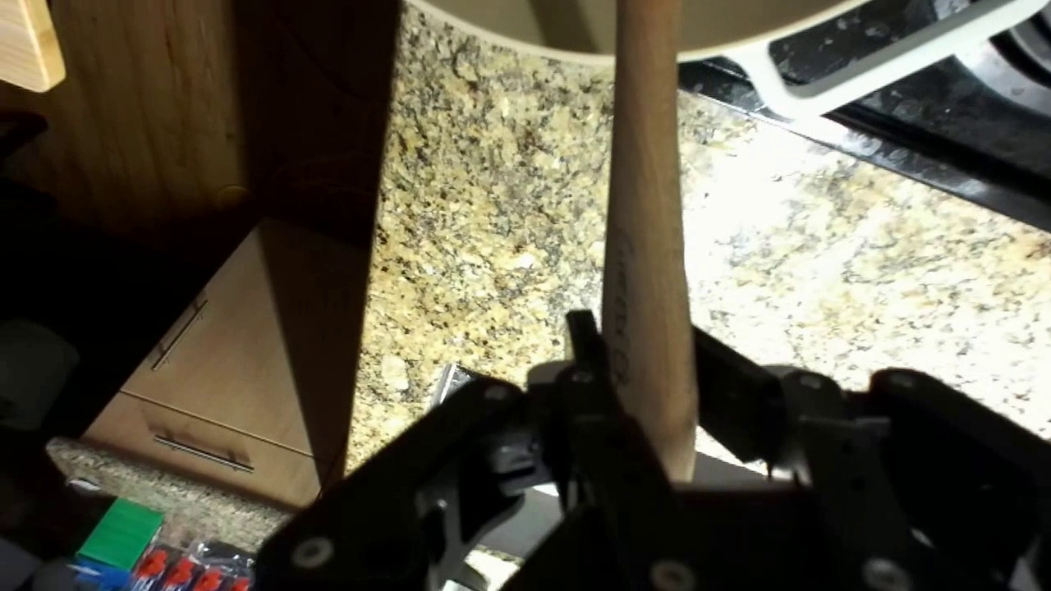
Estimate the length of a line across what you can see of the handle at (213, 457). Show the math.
Actual span ≈ 20.7 cm
Opposite edges: (153, 437), (253, 471)
Span in pixels = √((253 − 153)² + (471 − 437)²) = 106 px
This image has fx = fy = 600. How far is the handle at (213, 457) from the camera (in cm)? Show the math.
Depth = focal length × actual span ÷ span in pixels = 600 × 20.7 ÷ 106 = 117.2 cm
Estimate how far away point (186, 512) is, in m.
1.235
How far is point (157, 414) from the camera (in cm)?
124.6
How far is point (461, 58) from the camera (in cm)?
38.8
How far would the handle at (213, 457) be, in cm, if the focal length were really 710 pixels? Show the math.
Depth = focal length × actual span ÷ span in pixels = 710 × 20.7 ÷ 106 = 138.7 cm
